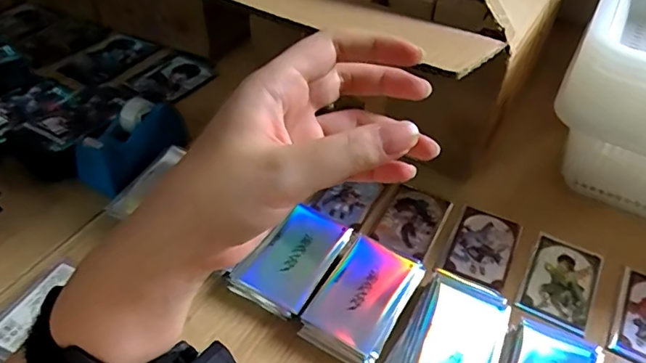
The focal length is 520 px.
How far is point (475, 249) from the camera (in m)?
0.485
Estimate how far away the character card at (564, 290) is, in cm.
46.4
